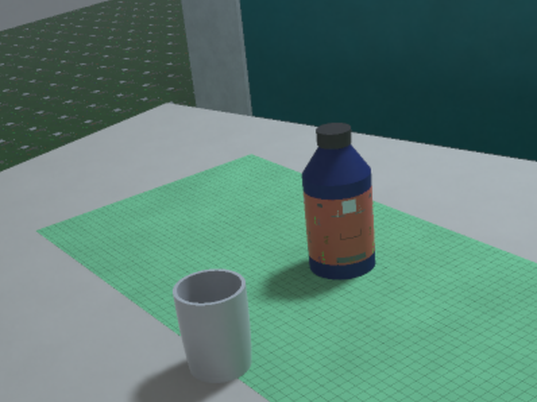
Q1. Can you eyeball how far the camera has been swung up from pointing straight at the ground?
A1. 67°

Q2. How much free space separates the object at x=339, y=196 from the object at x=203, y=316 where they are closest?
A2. 0.125 m

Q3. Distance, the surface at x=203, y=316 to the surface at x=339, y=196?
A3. 0.182 m

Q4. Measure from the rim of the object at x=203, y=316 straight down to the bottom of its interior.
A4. 0.062 m

